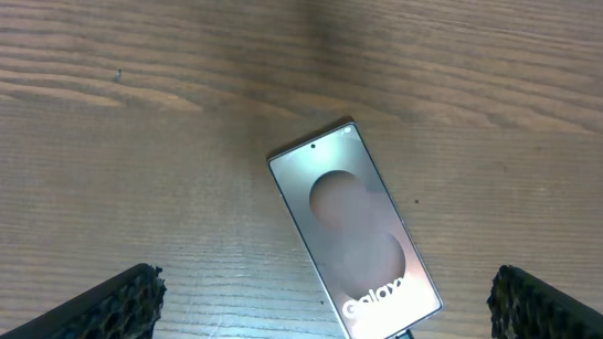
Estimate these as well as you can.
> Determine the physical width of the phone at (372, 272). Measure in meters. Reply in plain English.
A grasp on the phone at (372, 272) requires a jaw opening of about 0.074 meters.
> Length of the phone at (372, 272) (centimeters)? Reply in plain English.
Taking its longest dimension, the phone at (372, 272) measures about 16.3 centimeters.
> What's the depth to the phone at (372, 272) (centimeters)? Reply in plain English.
The phone at (372, 272) lies at roughly 27.2 centimeters from the camera.
